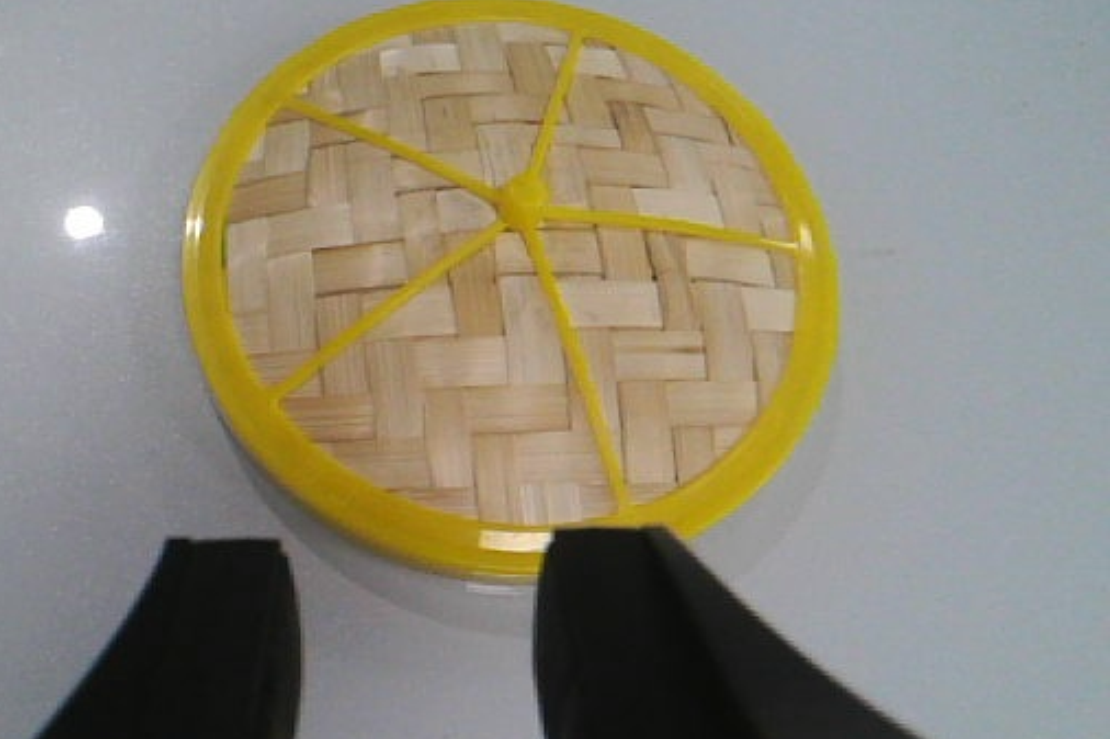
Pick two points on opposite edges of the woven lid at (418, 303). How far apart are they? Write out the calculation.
True size: about 21.8 cm
Edge pixels: (203, 360), (812, 200)
Size in the image = sqrt((812 - 203)^2 + (360 - 200)^2) = 630 px
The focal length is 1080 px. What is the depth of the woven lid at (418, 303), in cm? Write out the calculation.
Distance = focal length * true size / size in the image = 1080 * 21.8 / 630 = 37.4 cm
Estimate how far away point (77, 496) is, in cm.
34.1
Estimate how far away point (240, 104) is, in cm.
41.2
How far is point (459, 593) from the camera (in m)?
0.34
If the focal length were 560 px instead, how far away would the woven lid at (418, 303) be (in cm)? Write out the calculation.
Distance = focal length * true size / size in the image = 560 * 21.8 / 630 = 19.4 cm
